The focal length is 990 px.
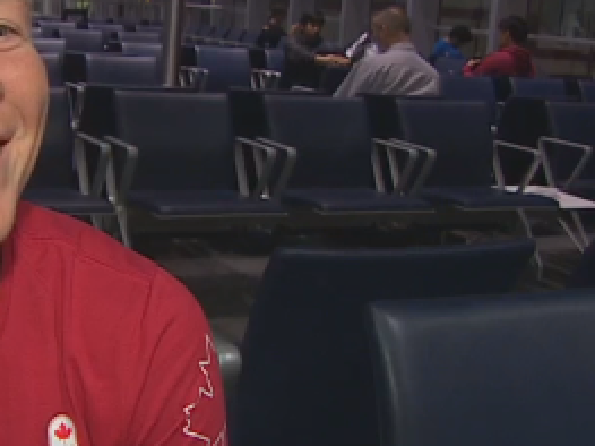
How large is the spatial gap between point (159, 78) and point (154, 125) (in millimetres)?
2259

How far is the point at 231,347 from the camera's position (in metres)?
1.74

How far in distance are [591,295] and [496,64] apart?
252 inches

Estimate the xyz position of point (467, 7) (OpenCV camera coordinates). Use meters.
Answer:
(1.97, -2.58, 12.35)

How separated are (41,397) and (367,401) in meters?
1.36

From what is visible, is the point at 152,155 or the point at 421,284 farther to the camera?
the point at 152,155

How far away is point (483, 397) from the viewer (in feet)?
5.17

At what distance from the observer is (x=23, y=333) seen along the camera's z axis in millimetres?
956

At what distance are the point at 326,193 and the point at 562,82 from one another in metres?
3.51

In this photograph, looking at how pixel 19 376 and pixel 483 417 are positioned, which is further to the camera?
pixel 483 417

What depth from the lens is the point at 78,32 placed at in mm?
9139

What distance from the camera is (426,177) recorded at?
16.9 ft

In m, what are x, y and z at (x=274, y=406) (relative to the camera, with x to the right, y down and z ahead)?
(-0.05, 0.38, 2.10)

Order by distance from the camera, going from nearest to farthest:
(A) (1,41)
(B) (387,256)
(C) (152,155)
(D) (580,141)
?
(A) (1,41), (B) (387,256), (C) (152,155), (D) (580,141)

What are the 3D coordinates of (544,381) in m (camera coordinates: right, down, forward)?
(0.37, 0.25, 1.64)

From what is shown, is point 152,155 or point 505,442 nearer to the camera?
point 505,442

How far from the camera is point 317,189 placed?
4.84m

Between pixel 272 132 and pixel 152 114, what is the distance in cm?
61

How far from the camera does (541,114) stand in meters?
5.85

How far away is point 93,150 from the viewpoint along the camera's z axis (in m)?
4.93

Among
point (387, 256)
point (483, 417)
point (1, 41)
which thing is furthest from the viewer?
point (387, 256)

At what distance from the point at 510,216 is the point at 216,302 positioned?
1.75 metres

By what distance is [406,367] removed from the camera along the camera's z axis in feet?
4.96
